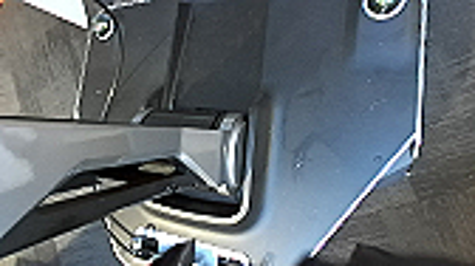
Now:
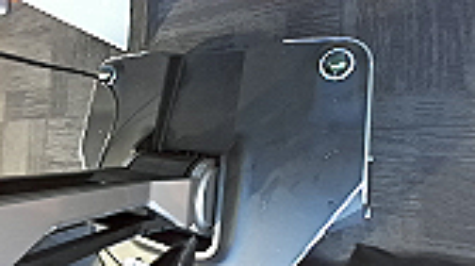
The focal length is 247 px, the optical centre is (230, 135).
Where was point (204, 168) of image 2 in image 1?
[232, 122]
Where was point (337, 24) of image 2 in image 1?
out of view
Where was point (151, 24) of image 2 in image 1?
hidden
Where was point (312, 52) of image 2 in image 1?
out of view
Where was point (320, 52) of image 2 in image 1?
out of view
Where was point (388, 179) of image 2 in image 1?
hidden
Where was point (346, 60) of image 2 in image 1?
out of view
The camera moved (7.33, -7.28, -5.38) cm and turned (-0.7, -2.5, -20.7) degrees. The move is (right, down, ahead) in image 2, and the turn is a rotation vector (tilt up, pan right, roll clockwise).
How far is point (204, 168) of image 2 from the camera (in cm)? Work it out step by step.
Match in image 1: (232, 122)
Lens distortion: small
Corrected for the turn = (232, 122) rotated by (0.7, 2.5, 20.7) degrees = (248, 122)
Parallax in y = 122 - 168 = -46 px
Pixels from centre = 122 - 135 = -13 px
Depth = (focal length · move down - pixels from centre · move ahead) / parallax = (247 · (-7.28) - (-13) · (-5.38)) / (-46) = (-1798.16 - 69.94) / (-46) = -1868.1 / (-46) = 40.6 cm
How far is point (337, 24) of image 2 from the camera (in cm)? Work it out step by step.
Match in image 1: out of view, so can't triangulate
Depth ≈ 68.6 cm
